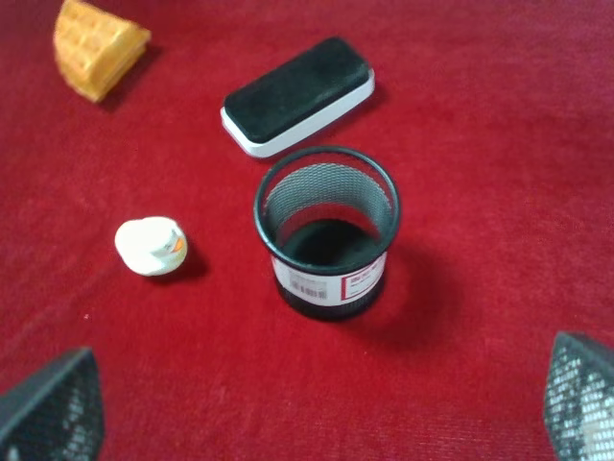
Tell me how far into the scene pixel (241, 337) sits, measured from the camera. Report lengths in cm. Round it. 41cm
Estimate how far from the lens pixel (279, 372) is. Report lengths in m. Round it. 0.40m
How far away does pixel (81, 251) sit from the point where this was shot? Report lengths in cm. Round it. 45cm
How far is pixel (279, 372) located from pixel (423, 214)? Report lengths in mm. 164mm
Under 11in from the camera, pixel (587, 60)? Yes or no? no
